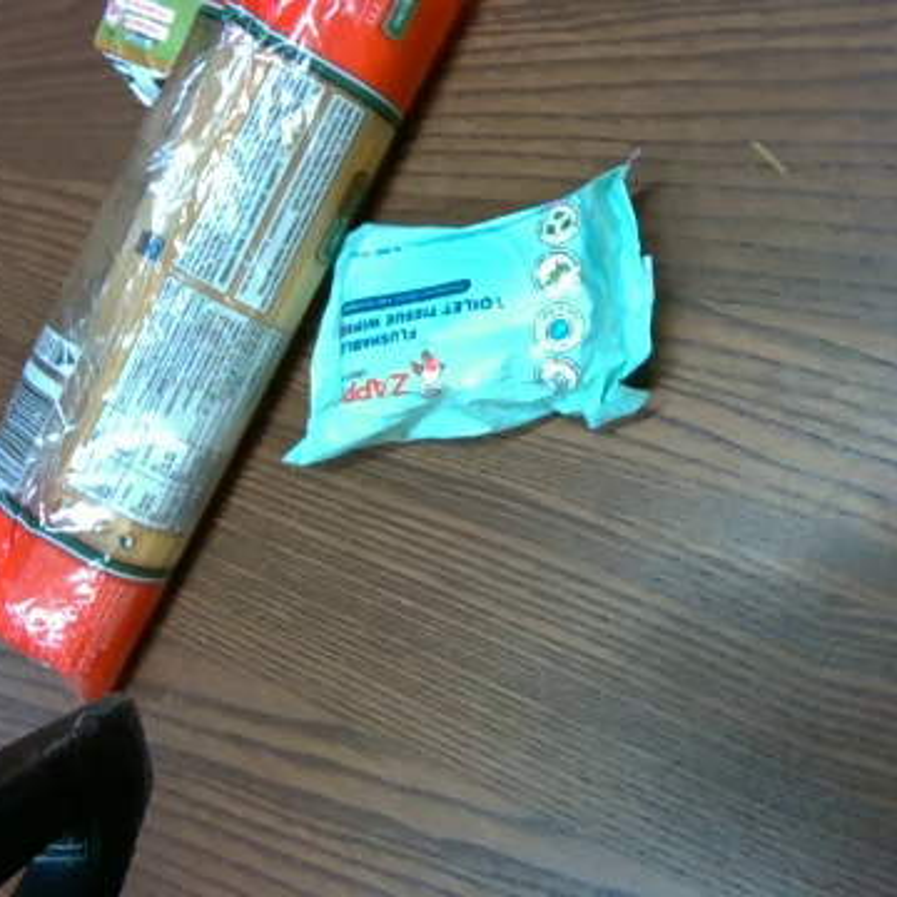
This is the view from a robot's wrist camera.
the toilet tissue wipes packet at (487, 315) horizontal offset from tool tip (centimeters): left: 1.4
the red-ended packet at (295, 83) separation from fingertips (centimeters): 23.1
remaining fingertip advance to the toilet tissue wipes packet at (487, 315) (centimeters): 15.2
